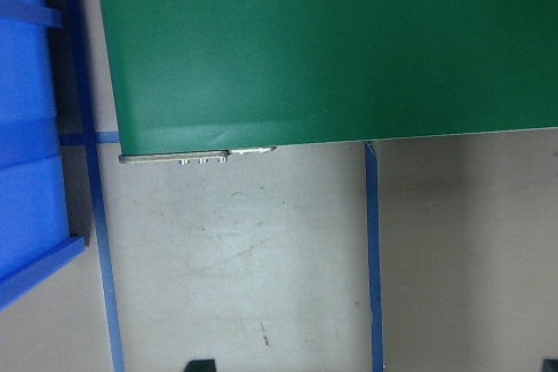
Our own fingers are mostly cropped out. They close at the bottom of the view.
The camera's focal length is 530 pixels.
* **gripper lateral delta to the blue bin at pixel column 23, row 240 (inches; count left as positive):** 10
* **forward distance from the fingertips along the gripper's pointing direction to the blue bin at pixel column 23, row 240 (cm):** 23
